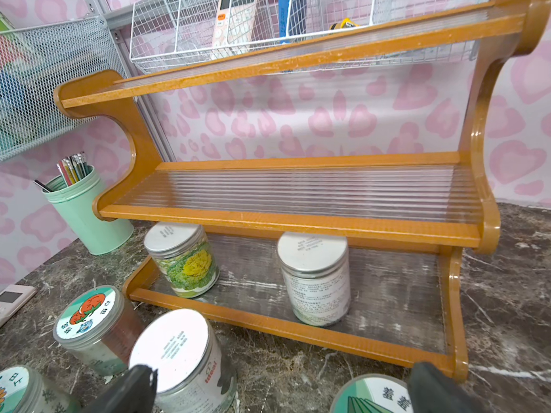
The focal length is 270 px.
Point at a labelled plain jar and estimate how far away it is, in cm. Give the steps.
Pixel: (313, 255)
Opposite edges: (284, 280), (349, 276)
Size in the image = sqrt((349 - 284)^2 + (280 - 276)^2) = 65 px
Physical size ≈ 7.8 cm
Depth = focal length * physical size / size in the image = 270 * 7.8 / 65 = 32.4 cm
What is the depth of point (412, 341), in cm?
32.7
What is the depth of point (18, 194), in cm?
61.8
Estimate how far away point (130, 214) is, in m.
0.378
